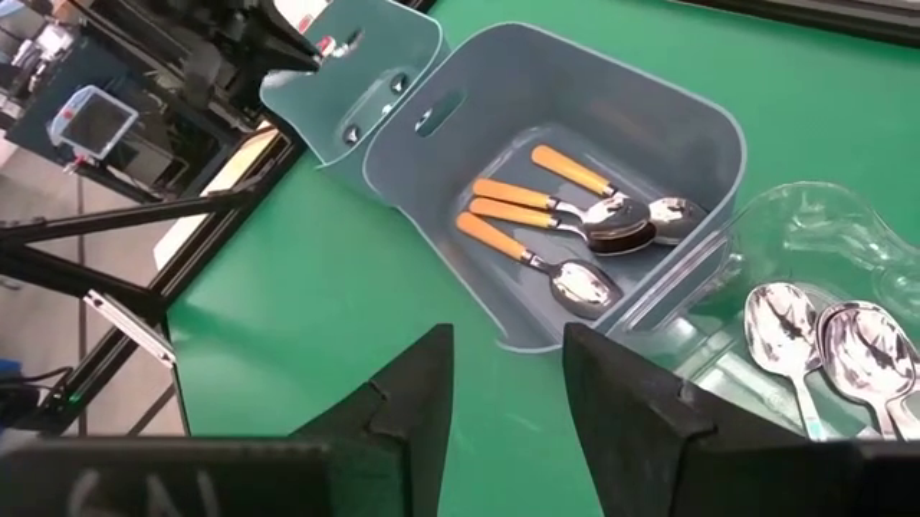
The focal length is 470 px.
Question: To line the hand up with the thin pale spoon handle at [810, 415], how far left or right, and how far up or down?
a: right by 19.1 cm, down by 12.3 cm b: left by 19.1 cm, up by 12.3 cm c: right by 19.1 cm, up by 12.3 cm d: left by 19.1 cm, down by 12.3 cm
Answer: a

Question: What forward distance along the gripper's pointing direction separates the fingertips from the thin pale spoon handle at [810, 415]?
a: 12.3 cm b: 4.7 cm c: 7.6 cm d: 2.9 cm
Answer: a

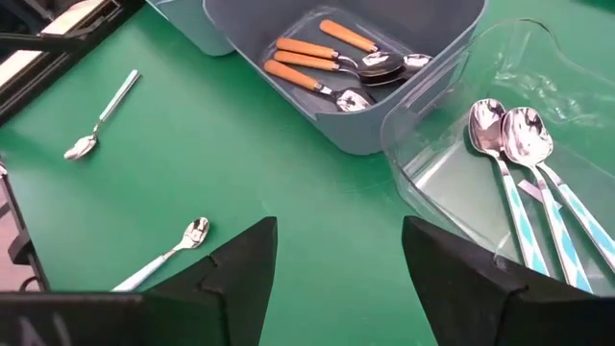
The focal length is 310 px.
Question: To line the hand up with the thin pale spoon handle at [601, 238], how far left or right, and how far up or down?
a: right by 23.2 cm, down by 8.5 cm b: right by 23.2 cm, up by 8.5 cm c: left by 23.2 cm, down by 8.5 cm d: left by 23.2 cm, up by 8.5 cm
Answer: a

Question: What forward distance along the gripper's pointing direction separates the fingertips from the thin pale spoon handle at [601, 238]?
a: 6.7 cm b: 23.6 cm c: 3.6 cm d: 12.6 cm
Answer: d

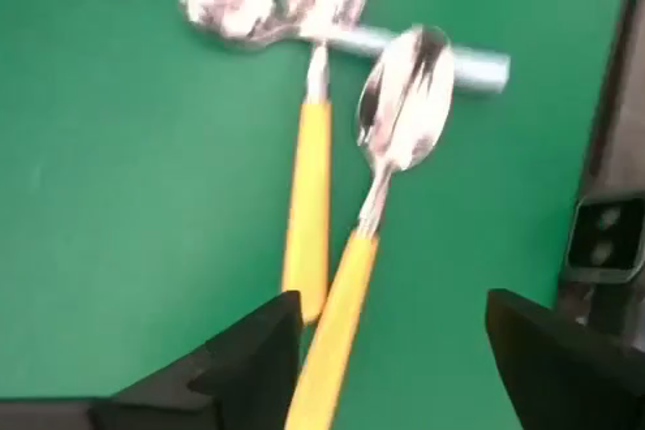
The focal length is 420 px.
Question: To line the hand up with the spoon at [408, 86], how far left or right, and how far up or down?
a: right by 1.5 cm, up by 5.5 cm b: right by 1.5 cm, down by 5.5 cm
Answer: a

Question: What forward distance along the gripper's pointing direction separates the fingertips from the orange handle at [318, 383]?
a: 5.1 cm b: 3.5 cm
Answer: a

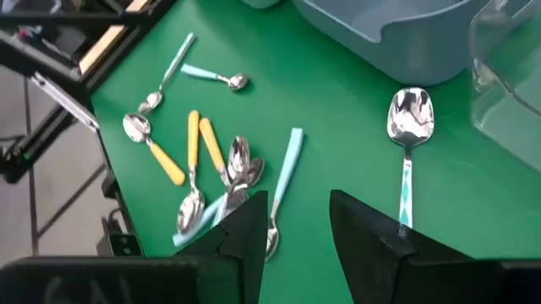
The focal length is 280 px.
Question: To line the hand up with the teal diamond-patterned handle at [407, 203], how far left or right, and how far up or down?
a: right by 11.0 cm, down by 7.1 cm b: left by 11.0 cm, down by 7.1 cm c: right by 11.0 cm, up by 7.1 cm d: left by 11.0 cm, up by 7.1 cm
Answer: a

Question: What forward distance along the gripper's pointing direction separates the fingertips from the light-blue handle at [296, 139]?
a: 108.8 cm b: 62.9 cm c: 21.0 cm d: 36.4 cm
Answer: c

